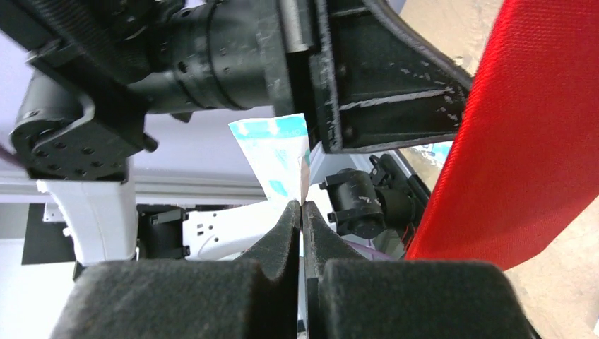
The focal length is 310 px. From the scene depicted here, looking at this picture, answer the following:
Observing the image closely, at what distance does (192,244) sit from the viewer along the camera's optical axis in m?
0.39

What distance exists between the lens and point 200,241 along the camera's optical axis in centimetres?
38.7

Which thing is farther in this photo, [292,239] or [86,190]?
[86,190]

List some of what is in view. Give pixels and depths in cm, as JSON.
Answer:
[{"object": "little blue-and-white packet", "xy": [274, 157], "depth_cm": 13.2}]

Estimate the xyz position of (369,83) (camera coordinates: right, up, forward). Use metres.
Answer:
(0.030, 0.043, 0.143)

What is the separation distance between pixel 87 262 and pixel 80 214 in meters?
0.10

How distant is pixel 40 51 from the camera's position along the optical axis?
14.2 cm

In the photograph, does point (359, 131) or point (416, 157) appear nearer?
point (359, 131)

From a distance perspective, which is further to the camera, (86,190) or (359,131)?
(86,190)

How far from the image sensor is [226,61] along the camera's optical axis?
0.15 metres

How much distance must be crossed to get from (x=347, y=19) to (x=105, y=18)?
0.11 m

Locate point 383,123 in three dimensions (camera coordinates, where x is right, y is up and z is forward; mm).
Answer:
(39, 25, 152)

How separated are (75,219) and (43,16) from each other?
0.19 metres

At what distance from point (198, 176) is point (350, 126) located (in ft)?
2.02

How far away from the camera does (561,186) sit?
0.455 ft

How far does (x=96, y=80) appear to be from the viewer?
0.16m

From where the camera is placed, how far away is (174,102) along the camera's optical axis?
0.572ft

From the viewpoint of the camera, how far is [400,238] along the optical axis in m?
0.49
